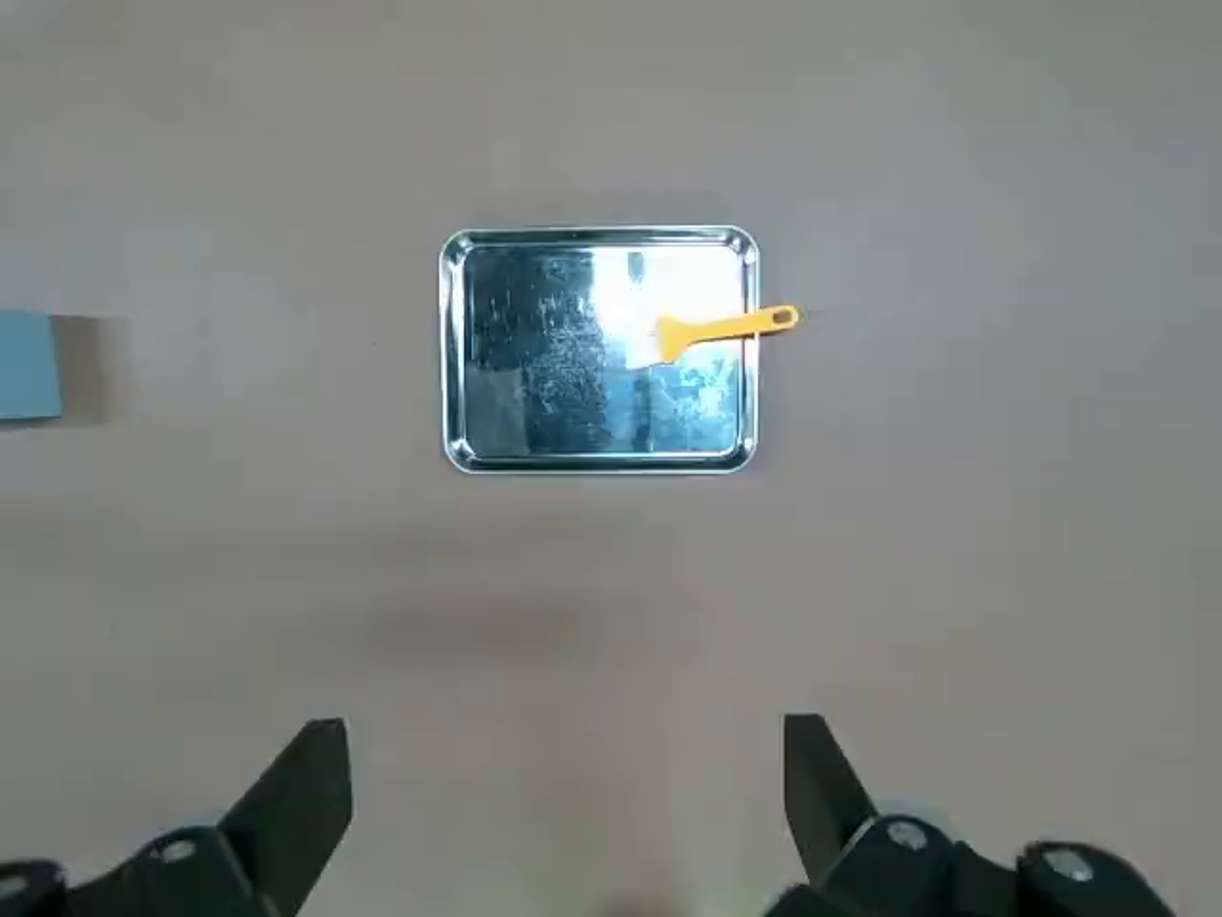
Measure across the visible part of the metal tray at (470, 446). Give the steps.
Physical span ~ 20.5 cm
Edge pixels: (598, 228), (598, 470)
Span in the image = 470 - 228 = 242 px
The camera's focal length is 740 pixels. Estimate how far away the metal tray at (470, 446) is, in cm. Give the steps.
Depth = focal length * physical span / span in the image = 740 * 20.5 / 242 = 62.7 cm
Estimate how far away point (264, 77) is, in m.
0.624
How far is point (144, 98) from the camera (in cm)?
62.8
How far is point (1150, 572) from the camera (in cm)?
63.8
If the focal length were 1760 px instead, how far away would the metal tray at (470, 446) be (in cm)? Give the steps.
Depth = focal length * physical span / span in the image = 1760 * 20.5 / 242 = 149.1 cm
